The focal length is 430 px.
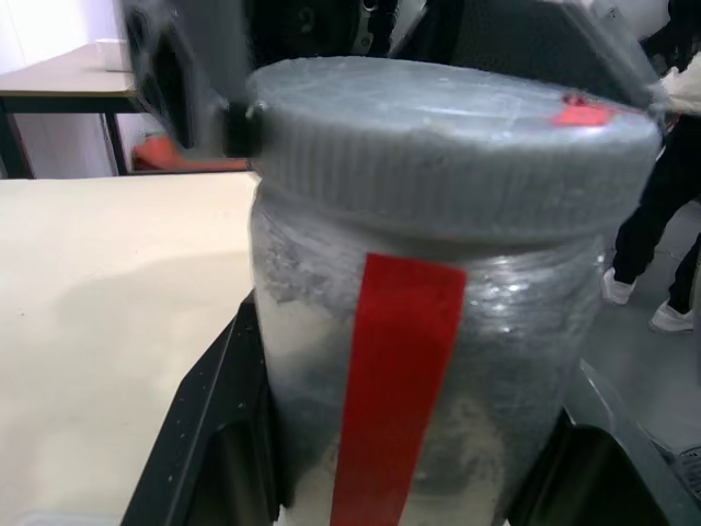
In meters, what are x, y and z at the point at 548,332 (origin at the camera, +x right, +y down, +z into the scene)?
(0.025, 0.009, 0.055)

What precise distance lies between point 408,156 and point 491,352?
2.6cm

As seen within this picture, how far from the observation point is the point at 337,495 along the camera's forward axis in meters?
0.061

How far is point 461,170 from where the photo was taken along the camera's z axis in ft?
0.168

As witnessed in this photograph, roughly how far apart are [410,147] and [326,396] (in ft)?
0.107

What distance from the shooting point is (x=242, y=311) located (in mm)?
73

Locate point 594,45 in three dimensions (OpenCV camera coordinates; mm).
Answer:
(39, -35, 68)

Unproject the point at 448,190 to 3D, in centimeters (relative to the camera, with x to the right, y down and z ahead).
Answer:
(1.2, -0.9, 5.2)

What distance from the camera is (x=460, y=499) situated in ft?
0.198

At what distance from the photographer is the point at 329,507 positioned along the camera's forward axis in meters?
0.062

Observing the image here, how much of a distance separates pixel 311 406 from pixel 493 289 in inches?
1.10

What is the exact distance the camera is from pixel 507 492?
0.062m

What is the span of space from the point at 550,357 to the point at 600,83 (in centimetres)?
4.4

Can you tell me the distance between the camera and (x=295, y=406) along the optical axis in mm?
59

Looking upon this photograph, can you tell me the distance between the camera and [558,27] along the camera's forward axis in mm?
71

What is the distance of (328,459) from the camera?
5.9 cm

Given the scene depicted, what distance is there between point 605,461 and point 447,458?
0.83 inches

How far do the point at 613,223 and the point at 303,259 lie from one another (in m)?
0.041
